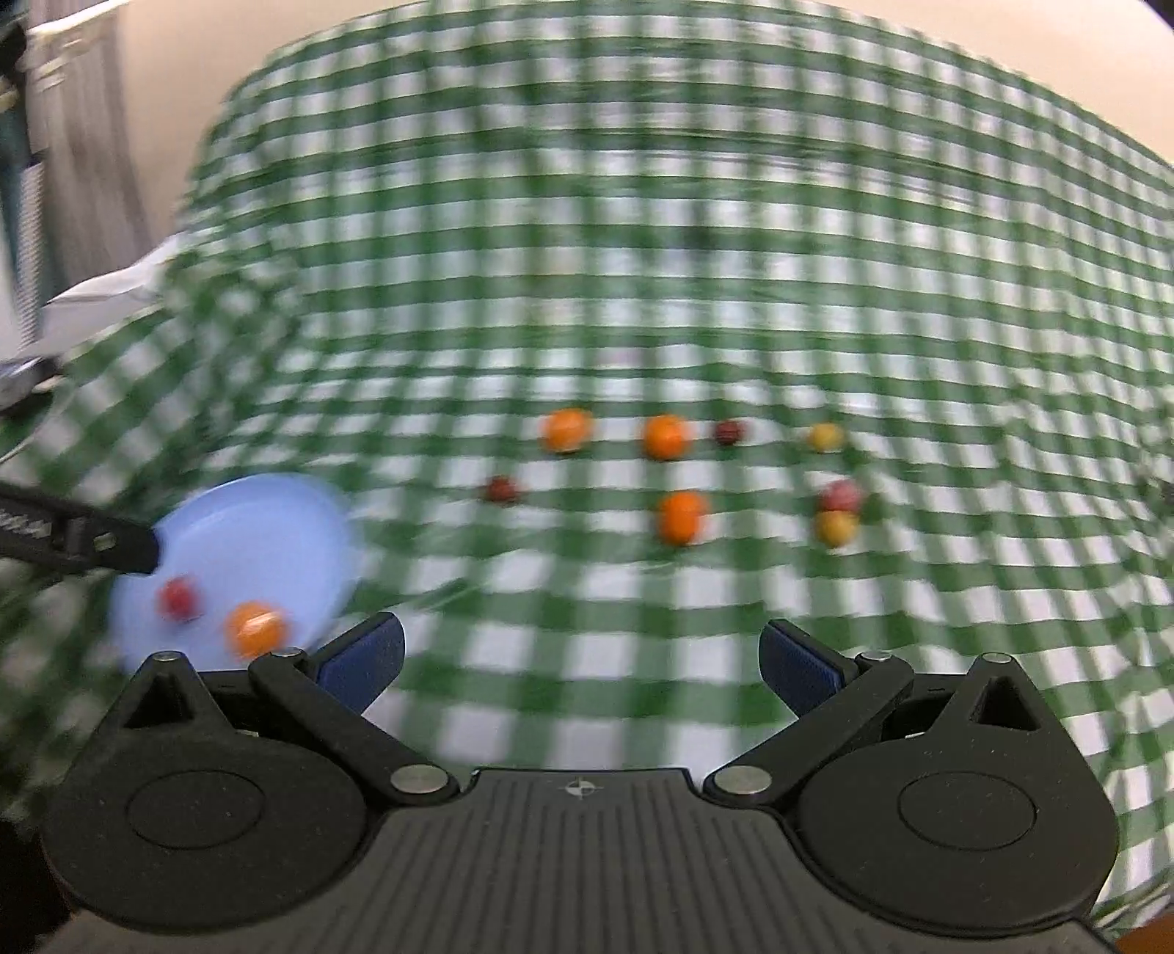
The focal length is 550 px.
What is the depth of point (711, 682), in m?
0.28
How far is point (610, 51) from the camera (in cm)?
46.0
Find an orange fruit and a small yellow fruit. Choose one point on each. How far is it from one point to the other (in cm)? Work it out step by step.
Orange fruit: pixel (682, 511), depth ≈ 36.0 cm
Small yellow fruit: pixel (837, 528), depth ≈ 35.9 cm
Gap in the image plane ≈ 11.4 cm
Depth gap = 36.0 − 35.9 = 0.1 cm
Total distance = √(gap in the image plane² + depth gap²) = √(11.4² + 0.1²) = 11.4 cm
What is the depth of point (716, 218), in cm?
53.3
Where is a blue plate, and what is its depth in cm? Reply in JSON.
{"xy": [271, 538], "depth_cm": 36.1}
